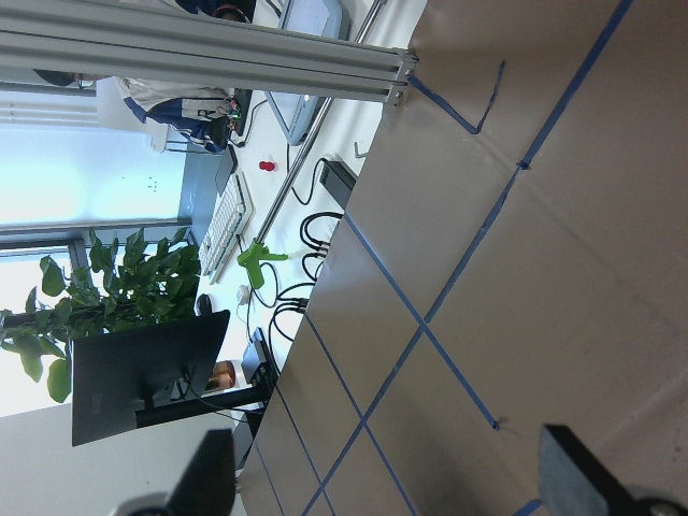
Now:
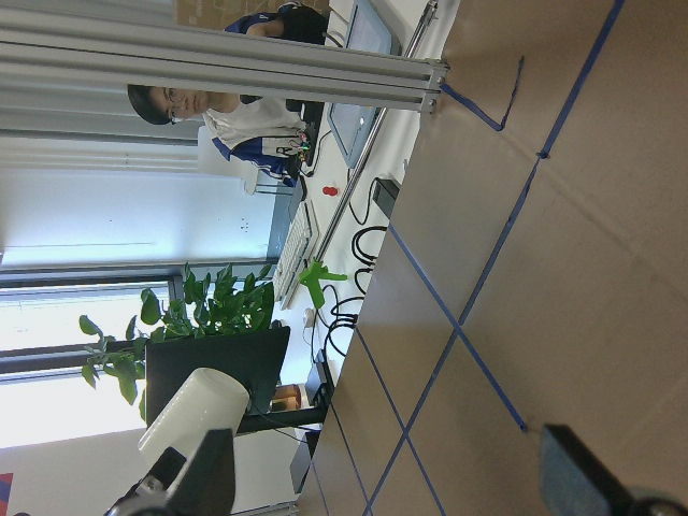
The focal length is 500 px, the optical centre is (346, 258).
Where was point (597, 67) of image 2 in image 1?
[586, 84]
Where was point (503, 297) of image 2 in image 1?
[475, 300]
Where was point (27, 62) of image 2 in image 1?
out of view
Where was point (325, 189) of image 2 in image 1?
[261, 164]
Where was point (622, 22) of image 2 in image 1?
[617, 43]
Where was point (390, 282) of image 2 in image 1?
[347, 273]
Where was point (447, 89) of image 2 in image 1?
[415, 82]
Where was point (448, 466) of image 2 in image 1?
[411, 454]
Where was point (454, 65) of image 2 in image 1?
[423, 57]
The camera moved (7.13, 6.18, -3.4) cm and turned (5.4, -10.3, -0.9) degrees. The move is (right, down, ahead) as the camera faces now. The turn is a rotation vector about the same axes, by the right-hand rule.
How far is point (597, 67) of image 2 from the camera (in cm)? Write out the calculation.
Match in image 1: (586, 84)
Lens distortion: small
Without the rotation = (586, 84) rotated by (-5.4, 10.3, 0.9) degrees = (702, 124)
Parallax in x = 702 - 597 = 105 px
Pixels from centre = 702 - 346 = 356 px
Depth = (focal length * move right - pixels from centre * move ahead) / parallax = (500 * 7.13 - 356 * (-3.4)) / 105 = (3565 - (-1210.4)) / 105 = 4775.4 / 105 = 45.5 cm
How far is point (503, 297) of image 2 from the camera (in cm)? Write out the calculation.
Match in image 1: (475, 300)
Lens distortion: small
Without the rotation = (475, 300) rotated by (-5.4, 10.3, 0.9) degrees = (578, 356)
Parallax in x = 578 - 503 = 75 px
Pixels from centre = 578 - 346 = 232 px
Depth = (focal length * move right - pixels from centre * move ahead) / parallax = (500 * 7.13 - 232 * (-3.4)) / 75 = (3565 - (-788.8)) / 75 = 4353.8 / 75 = 58.1 cm
